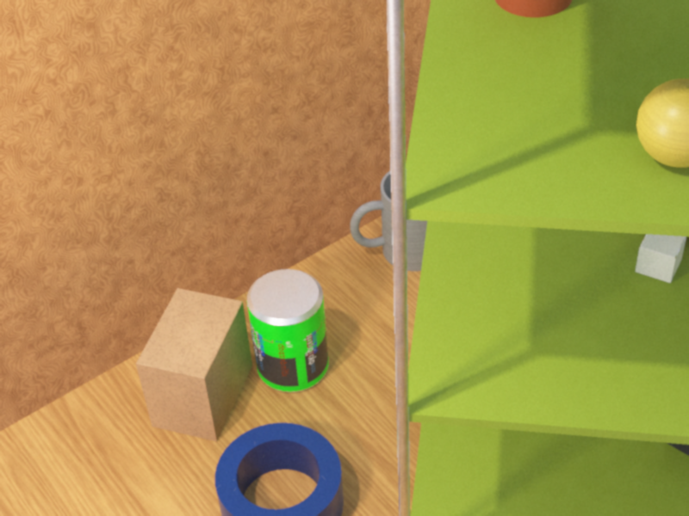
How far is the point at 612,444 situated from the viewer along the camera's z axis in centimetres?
117.0

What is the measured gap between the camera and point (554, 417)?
36.61 inches

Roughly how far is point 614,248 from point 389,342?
0.311m

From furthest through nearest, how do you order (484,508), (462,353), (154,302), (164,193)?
1. (154,302)
2. (164,193)
3. (484,508)
4. (462,353)

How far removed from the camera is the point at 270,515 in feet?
3.565

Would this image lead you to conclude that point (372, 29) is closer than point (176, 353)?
No

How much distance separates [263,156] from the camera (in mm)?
1492

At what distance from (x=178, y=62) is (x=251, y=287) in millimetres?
285

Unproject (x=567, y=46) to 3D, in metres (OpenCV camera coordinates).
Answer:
(0.164, -0.155, 0.900)

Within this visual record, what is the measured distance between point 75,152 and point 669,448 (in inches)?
26.65

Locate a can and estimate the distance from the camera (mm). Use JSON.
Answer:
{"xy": [288, 329], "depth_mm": 1172}

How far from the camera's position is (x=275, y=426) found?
45.46 inches

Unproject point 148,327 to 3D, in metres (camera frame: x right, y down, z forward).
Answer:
(-0.245, 0.087, 1.536)

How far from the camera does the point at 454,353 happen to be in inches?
38.54

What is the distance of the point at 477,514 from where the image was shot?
3.682 ft

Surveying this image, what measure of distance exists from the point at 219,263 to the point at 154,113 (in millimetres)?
270

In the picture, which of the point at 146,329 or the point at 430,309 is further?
the point at 146,329

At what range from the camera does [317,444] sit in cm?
113.9
